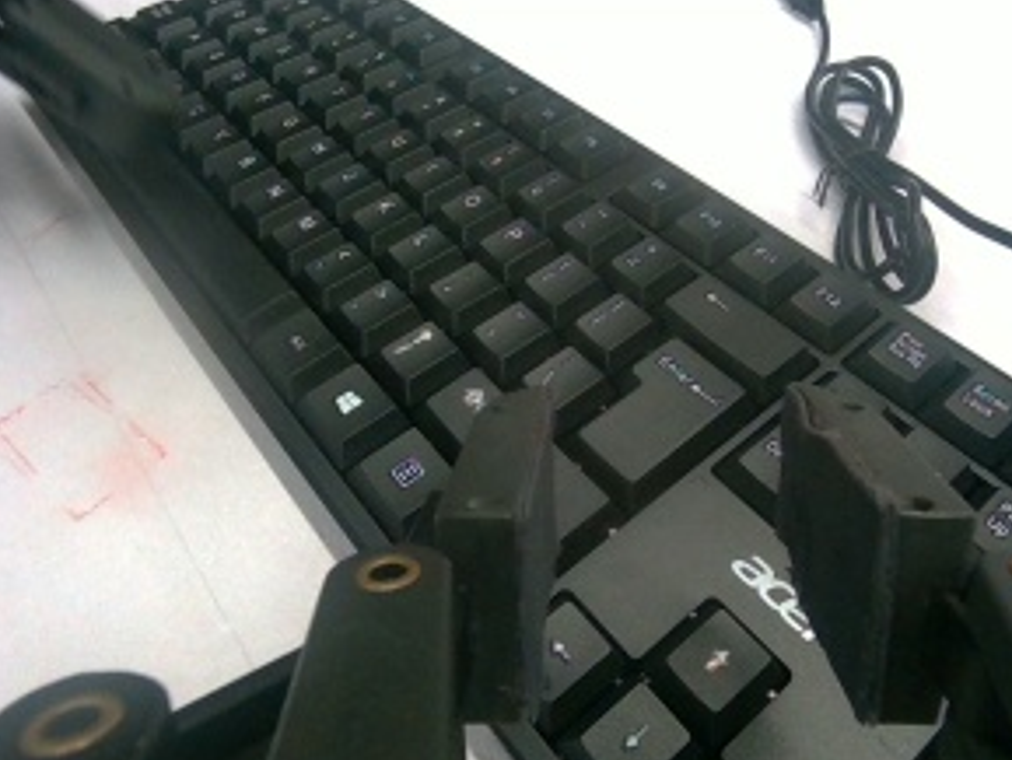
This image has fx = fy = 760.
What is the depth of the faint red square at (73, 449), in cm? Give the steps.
True span ≈ 2.4 cm
Opposite edges: (39, 488), (111, 408)
Apparent span = √((111 − 39)² + (488 − 408)²) = 108 px
Depth = focal length × true span / apparent span = 760 × 2.4 / 108 = 16.9 cm
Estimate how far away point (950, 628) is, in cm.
7.2
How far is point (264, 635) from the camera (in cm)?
15.3
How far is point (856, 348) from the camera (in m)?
0.17
